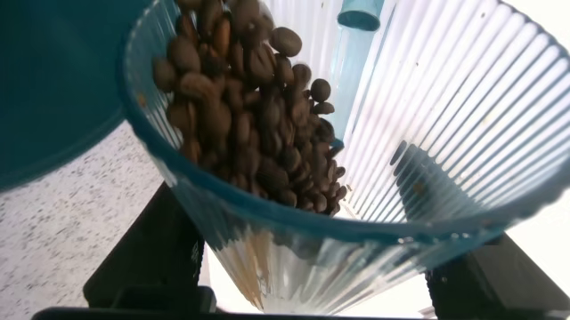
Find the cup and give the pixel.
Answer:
[427, 133]

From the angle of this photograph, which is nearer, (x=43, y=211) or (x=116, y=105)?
(x=116, y=105)

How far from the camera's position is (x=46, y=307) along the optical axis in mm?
232

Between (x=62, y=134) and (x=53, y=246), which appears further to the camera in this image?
(x=53, y=246)

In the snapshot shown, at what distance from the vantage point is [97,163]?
0.217m

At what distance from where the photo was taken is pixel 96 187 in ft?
0.747

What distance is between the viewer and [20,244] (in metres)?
0.185

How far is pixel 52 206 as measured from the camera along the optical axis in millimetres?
196

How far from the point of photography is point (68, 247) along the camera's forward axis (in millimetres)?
226

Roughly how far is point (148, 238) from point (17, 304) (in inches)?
8.42

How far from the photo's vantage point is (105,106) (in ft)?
0.323

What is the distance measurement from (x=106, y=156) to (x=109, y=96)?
0.480 ft

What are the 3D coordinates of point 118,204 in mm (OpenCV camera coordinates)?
(-151, 39, 265)

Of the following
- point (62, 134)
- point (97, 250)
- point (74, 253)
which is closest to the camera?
point (62, 134)

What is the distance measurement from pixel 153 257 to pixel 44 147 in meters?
0.048

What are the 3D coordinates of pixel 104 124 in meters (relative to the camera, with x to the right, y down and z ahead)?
(-0.060, -0.013, 0.096)

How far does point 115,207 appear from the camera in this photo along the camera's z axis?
10.30 inches
